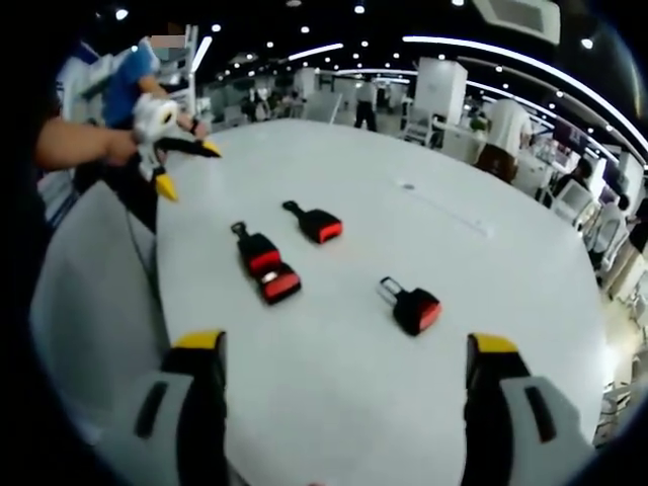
What is the depth separation between the spot at (471, 324) and the spot at (236, 90), the farther of the two?
3750 millimetres
Depth check: is the spot at (240, 201) in front of the spot at (346, 88) from the camera's point of view?
yep
Is it the case that the spot at (478, 176) is closer to the camera than the spot at (209, 345)?
nope
Work out how far the spot at (303, 203) is from the camera's viewpoint.
474 millimetres
How far are the spot at (209, 345) and the spot at (471, 324) from each other?
305 millimetres
